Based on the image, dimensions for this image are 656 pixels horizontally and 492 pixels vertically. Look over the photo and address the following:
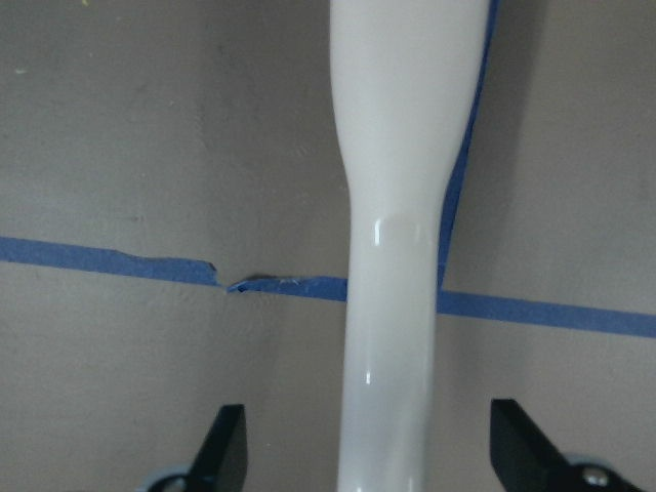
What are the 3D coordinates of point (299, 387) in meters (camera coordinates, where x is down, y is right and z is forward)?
(0.059, -0.012, 0.200)

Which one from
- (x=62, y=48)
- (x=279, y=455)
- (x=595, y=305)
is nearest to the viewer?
(x=62, y=48)

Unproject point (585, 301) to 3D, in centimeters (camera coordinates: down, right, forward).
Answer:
(2.1, 10.1, 18.7)

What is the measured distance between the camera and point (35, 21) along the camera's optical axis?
0.16 metres

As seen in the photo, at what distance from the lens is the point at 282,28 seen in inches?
6.29

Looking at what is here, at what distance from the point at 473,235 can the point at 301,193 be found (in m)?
0.07

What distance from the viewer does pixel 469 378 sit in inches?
7.78

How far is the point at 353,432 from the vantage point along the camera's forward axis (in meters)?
0.13

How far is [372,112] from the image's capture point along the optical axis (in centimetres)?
11.9

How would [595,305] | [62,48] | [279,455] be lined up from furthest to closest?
[279,455]
[595,305]
[62,48]

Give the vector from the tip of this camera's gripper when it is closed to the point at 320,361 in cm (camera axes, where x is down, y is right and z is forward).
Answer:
(-1.1, -1.6, 3.6)

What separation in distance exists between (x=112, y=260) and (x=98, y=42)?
7.9 cm

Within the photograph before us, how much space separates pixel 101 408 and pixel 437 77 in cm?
18.8

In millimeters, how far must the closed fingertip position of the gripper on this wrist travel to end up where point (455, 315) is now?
57

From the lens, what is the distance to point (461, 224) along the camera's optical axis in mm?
178

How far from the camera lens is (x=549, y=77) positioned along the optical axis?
0.533ft

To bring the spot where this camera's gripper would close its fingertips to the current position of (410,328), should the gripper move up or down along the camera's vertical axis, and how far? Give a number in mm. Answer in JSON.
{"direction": "up", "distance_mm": 36}

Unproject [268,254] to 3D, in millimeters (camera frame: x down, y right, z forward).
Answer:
(3, -24, 183)

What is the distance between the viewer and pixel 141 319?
19.2cm

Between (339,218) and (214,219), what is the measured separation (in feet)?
0.15

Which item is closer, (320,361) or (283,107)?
(283,107)

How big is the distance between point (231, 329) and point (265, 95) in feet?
0.30

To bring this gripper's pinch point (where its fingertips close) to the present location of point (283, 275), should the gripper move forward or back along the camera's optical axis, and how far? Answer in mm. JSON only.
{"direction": "forward", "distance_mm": 25}

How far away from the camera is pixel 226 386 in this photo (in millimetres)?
200

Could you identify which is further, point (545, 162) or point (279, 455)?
point (279, 455)

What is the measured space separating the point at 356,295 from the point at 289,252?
0.06 m

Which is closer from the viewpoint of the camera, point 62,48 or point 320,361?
point 62,48
